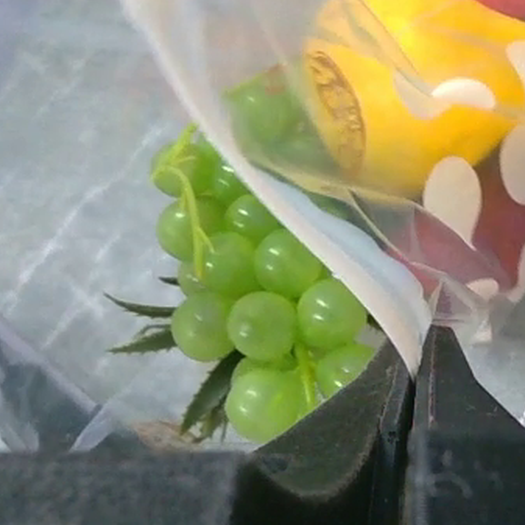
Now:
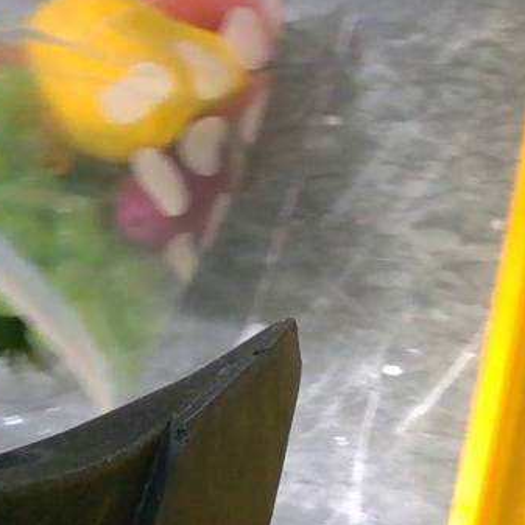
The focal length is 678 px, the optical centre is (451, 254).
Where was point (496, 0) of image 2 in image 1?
out of view
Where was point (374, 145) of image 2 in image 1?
out of view
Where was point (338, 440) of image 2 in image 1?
out of view
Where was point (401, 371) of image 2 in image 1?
out of view
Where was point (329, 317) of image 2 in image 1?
out of view
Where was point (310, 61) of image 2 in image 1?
out of view
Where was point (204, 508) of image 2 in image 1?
on the gripper
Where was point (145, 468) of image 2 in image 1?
on the gripper
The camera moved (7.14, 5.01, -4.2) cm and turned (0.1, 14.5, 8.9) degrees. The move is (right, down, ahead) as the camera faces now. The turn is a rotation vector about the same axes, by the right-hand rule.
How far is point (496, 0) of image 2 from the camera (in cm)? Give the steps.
Same point in image 1: out of view, so can't triangulate
Depth by eye ≈ 37.0 cm
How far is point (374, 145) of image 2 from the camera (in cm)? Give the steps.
Same point in image 1: out of view, so can't triangulate
Depth by eye ≈ 37.4 cm
